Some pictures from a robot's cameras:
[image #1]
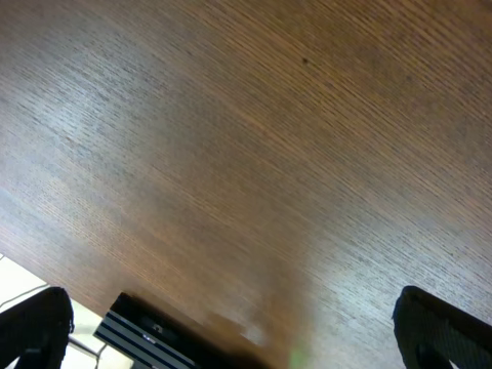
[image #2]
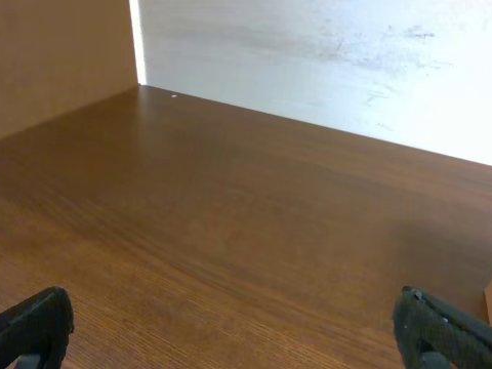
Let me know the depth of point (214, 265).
It's roughly 31.3 cm from the lens.
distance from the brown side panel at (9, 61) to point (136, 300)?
It's about 43.2 cm.
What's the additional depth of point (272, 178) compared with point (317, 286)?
Roughly 15.1 cm farther from the camera.
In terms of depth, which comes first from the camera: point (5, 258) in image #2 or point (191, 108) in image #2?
That's point (5, 258) in image #2.
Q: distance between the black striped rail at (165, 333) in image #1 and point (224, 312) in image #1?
Close to 6.9 cm.
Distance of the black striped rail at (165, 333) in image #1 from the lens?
It's about 31.2 cm away.
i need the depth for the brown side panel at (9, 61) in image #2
47.8 cm or so.
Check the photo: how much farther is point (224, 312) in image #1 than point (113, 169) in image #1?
Something like 4.8 cm.
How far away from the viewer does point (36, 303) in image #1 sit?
7.9 cm or so.
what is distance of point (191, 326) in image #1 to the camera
Depth: 31.2 cm.
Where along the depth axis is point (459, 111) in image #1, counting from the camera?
16.8 cm, roughly.
